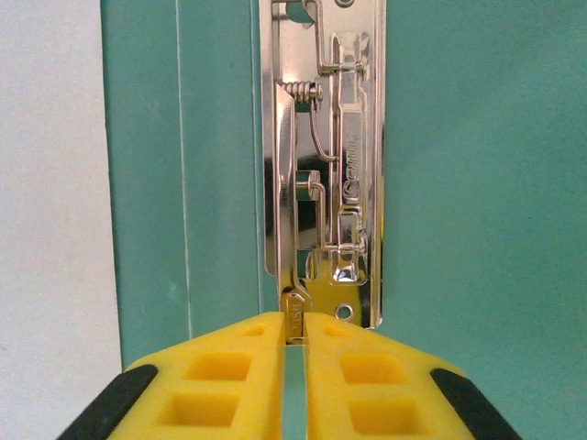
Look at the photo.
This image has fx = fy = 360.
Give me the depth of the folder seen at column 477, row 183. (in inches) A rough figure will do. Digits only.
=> 4
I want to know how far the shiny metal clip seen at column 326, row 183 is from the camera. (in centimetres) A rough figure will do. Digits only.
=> 9
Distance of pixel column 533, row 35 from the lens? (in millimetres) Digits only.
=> 103
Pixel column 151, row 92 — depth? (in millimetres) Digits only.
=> 98
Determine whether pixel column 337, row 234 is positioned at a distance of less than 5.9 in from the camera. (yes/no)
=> yes
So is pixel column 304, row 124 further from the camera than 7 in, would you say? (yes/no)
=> no
